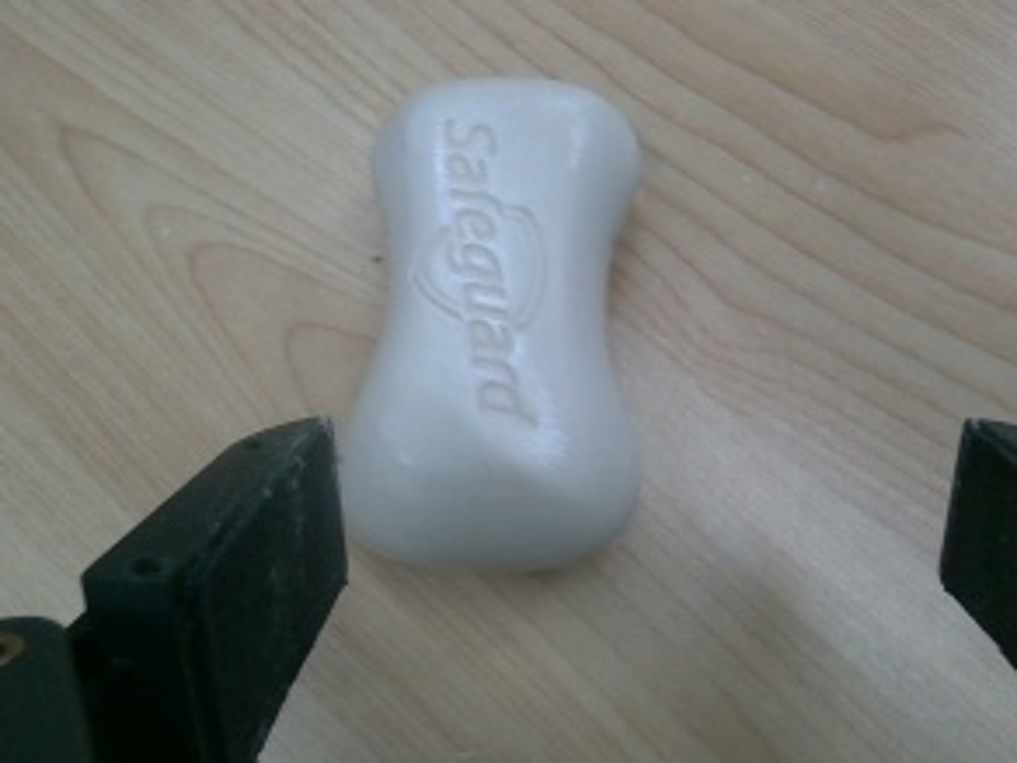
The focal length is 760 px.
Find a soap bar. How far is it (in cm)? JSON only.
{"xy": [489, 472], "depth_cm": 11.8}
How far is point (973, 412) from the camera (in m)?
0.148
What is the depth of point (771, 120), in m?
0.169
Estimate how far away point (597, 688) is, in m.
0.135
